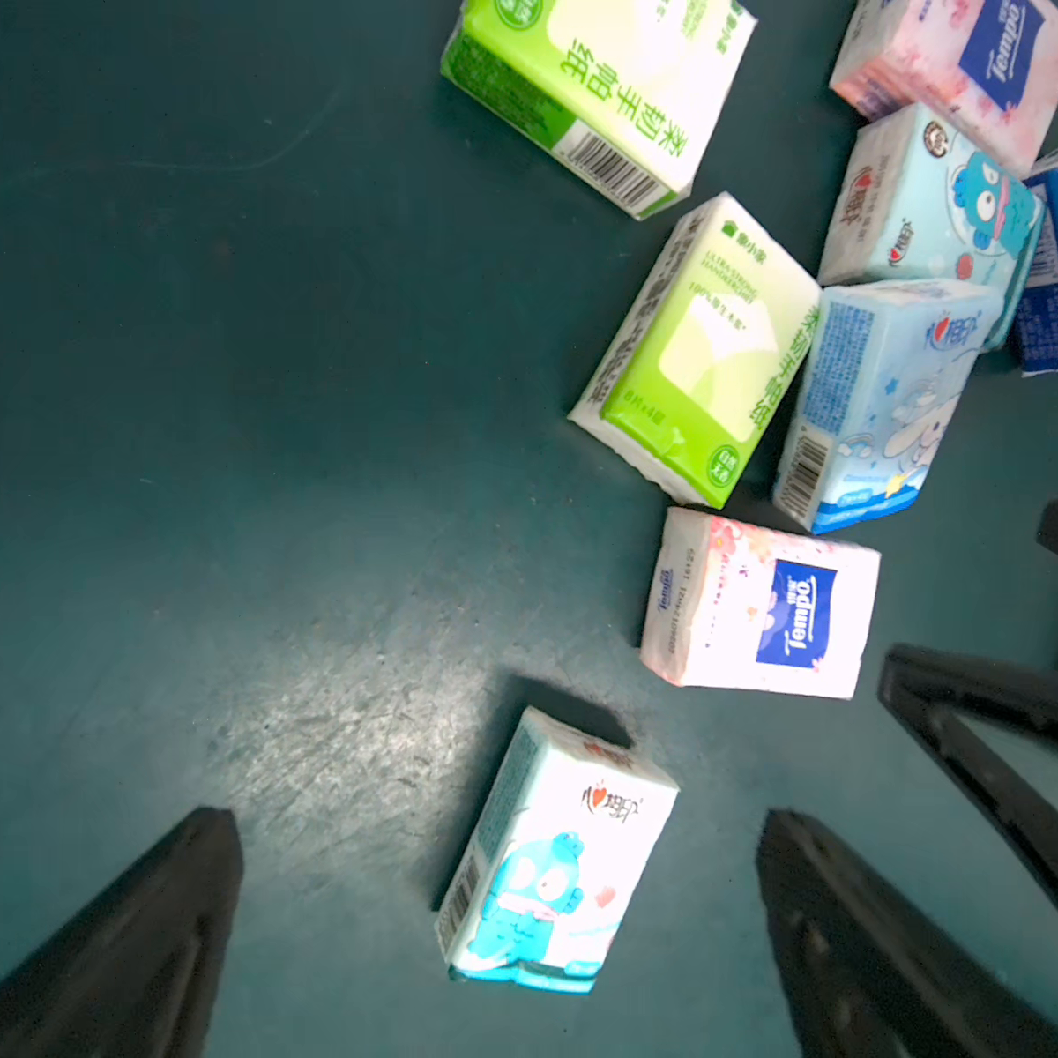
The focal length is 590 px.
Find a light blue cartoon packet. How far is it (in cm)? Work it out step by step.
Pixel: (577, 802)
Edges: (472, 833), (628, 899)
Span in the image = sqrt((628 - 472)^2 + (899 - 833)^2) = 169 px
Real span ≈ 5.3 cm
Depth = focal length * real span / span in the image = 590 * 5.3 / 169 = 18.5 cm
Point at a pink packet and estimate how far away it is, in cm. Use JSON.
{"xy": [978, 56], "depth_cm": 18.6}
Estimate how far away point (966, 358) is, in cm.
18.4
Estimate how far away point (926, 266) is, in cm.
19.3
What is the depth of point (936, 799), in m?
0.266
